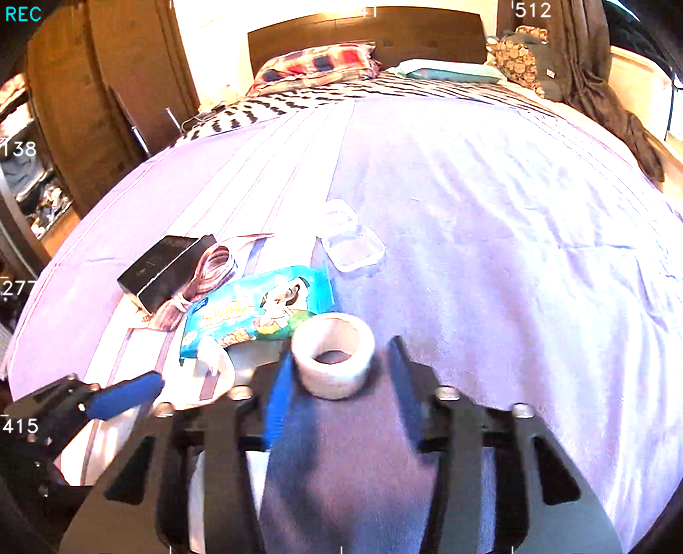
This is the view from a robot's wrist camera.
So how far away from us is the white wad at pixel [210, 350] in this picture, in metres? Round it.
Approximately 0.12 meters.
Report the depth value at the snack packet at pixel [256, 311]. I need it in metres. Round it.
0.13 meters from the camera.
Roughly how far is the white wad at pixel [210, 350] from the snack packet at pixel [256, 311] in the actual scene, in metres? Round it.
Around 0.03 meters.
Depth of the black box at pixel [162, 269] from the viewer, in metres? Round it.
The depth is 0.16 meters.
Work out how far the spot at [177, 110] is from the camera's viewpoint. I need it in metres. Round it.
Depth: 1.28 meters.
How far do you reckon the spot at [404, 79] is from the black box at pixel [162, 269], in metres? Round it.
It's about 1.18 meters.
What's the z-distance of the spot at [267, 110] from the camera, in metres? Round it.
That's 0.78 meters.
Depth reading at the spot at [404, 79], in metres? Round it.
The camera is 0.87 meters from the spot at [404, 79].
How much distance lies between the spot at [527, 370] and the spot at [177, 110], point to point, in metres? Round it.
I'd say 2.10 meters.
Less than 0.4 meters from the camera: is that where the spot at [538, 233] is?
Yep
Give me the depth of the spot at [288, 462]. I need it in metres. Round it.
Approximately 0.09 meters.
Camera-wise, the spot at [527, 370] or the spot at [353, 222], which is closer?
I'd say the spot at [527, 370].
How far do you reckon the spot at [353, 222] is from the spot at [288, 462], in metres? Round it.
That's roughly 0.17 meters.
